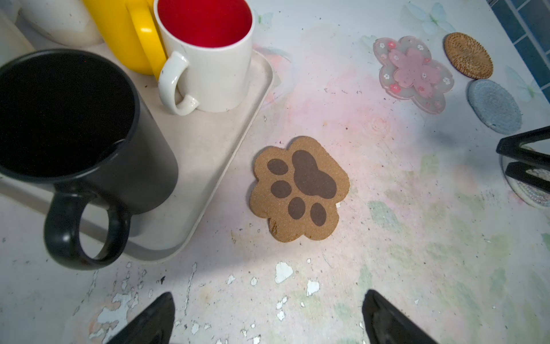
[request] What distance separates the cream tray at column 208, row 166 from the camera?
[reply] Somewhere near 21.5 cm.
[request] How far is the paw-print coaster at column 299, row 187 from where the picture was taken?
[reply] Looks like 23.1 cm.
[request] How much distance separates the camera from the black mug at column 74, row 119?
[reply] 15.1 cm.
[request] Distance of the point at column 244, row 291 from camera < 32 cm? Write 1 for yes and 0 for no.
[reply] 1
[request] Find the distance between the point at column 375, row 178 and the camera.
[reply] The point at column 375, row 178 sits about 25.9 cm away.
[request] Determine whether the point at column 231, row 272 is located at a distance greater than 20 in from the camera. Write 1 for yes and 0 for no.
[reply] 0
